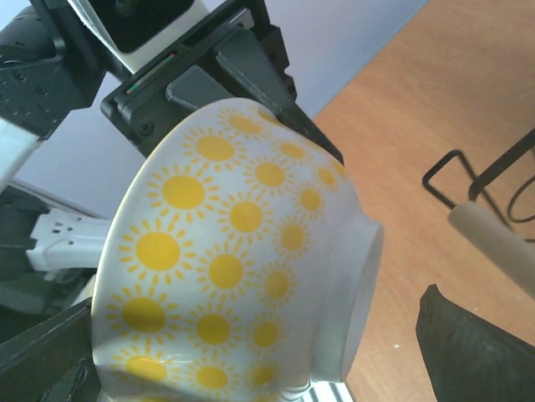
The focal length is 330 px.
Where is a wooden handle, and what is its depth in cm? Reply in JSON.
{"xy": [506, 249], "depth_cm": 16.6}
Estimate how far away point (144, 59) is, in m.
0.157
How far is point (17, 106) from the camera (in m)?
0.227
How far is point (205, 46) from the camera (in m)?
0.155
